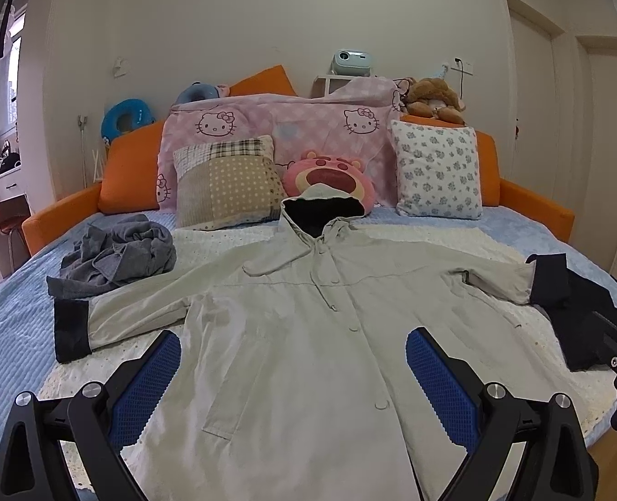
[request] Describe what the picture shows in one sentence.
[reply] A pale hooded coat lies spread out on a blue and cream covered surface with cushions and a pink Hello Kitty cloth behind it, while two black grippers with blue pads reach in from the bottom.
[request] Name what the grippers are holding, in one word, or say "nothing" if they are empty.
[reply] Nothing
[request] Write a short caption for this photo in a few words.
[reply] Hooded coat spread out before robot grippers
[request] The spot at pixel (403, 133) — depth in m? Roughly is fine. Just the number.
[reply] 1.05
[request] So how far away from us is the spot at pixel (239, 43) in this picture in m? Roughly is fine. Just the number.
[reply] 1.16
